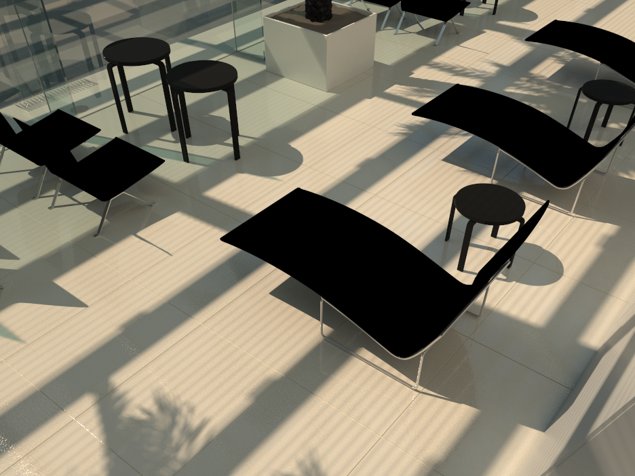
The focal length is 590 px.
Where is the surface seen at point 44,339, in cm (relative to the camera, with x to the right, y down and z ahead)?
(-200, 74, 430)

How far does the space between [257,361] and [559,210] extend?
10.7ft

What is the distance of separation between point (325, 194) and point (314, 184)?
21 centimetres

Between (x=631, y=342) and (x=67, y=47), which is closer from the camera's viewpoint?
(x=631, y=342)

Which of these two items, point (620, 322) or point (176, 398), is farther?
point (620, 322)

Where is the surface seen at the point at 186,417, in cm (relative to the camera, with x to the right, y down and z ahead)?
(-85, 116, 373)

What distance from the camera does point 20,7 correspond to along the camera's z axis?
614cm

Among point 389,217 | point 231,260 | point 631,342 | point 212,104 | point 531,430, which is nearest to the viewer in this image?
point 631,342

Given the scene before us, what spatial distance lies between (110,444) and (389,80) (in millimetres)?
5916

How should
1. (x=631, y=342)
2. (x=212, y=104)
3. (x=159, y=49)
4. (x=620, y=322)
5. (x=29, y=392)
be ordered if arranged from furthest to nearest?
1. (x=212, y=104)
2. (x=159, y=49)
3. (x=620, y=322)
4. (x=29, y=392)
5. (x=631, y=342)

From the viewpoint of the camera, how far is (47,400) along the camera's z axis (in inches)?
151

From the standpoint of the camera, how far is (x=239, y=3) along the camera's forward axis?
325 inches

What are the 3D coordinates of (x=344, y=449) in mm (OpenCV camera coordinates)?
(170, 1309, 3521)

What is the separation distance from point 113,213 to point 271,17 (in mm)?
3534

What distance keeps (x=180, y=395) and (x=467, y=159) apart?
400cm

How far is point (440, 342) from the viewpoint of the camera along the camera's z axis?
4.27 meters

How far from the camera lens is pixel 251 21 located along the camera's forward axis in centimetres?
826

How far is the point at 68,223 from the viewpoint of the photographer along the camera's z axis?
18.0 ft

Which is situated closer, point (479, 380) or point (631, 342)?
point (631, 342)

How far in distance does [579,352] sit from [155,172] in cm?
430

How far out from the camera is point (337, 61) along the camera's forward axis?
764cm

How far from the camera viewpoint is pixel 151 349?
4.22 m

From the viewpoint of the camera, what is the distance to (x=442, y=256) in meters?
5.09
